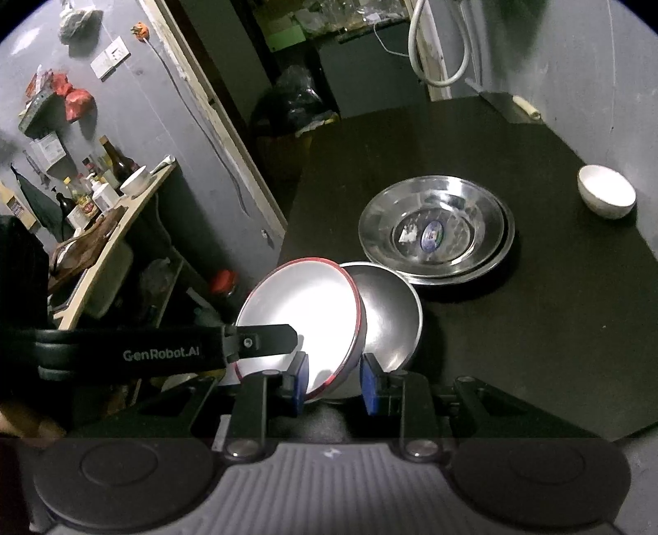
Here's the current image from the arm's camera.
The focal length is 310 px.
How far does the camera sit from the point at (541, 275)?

25.4 cm

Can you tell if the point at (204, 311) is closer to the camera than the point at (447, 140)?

no

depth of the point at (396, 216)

35.1 cm

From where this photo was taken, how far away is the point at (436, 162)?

42.3 cm

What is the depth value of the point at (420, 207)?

35.0 cm

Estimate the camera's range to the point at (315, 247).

39.0 cm

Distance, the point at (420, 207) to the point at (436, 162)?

13.1 cm

